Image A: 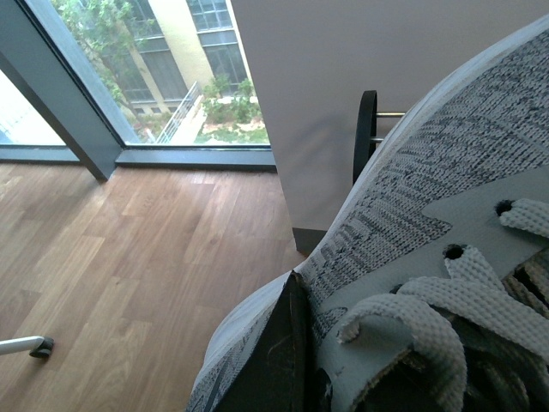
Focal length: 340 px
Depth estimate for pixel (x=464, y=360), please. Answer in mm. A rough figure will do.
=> 59 millimetres
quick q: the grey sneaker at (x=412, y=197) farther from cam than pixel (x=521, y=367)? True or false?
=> True
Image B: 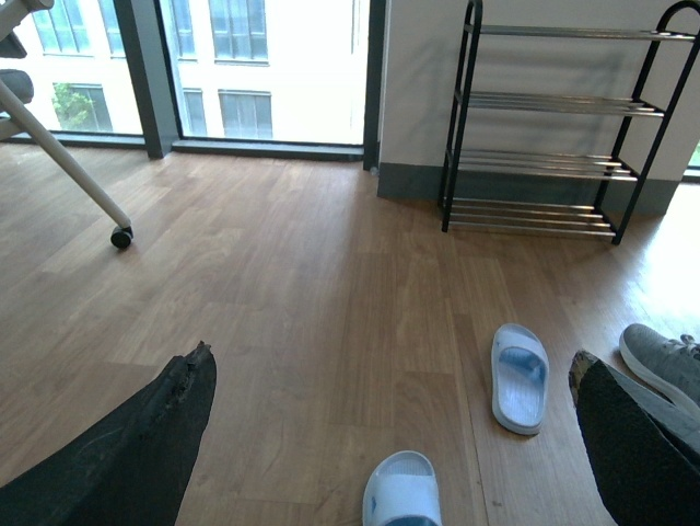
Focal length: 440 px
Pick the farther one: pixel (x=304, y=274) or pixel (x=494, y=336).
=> Pixel (x=304, y=274)
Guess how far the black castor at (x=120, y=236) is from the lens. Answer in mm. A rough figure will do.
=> 1143 millimetres
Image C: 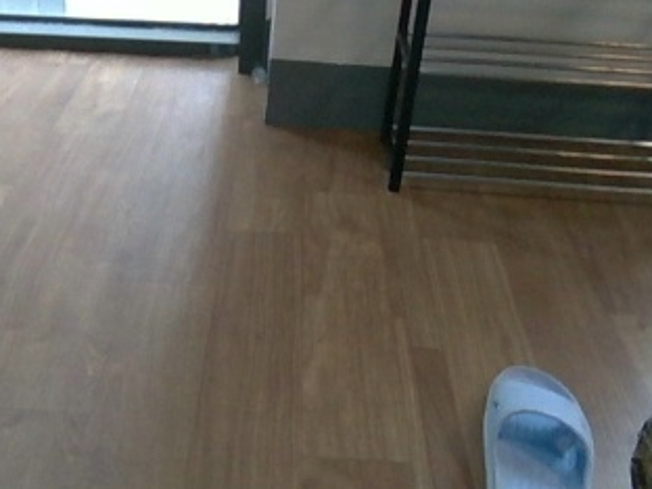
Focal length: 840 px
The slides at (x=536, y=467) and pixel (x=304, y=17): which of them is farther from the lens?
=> Pixel (x=304, y=17)
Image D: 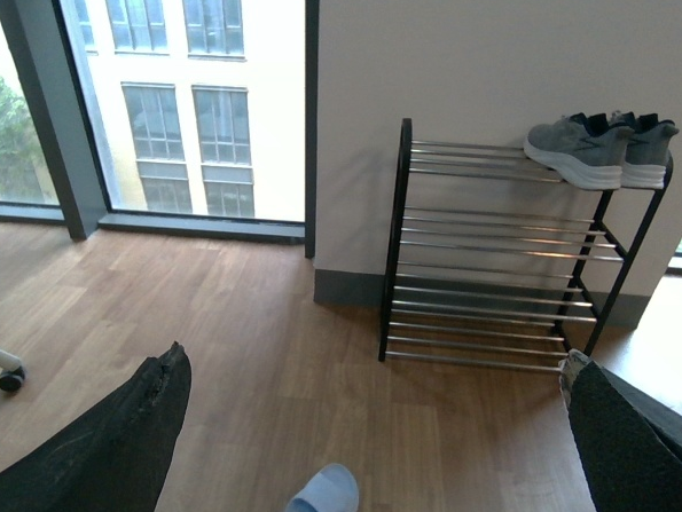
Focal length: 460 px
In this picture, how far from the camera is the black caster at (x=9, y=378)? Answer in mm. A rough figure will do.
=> 968 millimetres
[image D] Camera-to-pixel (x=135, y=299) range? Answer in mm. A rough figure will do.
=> 1254 millimetres
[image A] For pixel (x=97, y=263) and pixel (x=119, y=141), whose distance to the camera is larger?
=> Pixel (x=119, y=141)
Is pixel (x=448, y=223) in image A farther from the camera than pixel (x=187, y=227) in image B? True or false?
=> False
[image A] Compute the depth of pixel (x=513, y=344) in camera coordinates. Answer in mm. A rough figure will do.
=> 63 millimetres
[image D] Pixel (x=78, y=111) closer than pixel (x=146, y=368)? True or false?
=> False
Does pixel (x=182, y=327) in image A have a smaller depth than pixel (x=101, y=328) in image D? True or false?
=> True
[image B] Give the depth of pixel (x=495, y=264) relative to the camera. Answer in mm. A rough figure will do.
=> 1079 millimetres
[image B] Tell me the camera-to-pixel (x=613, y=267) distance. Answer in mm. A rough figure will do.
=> 1066 millimetres
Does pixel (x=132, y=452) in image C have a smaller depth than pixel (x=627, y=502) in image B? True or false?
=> False
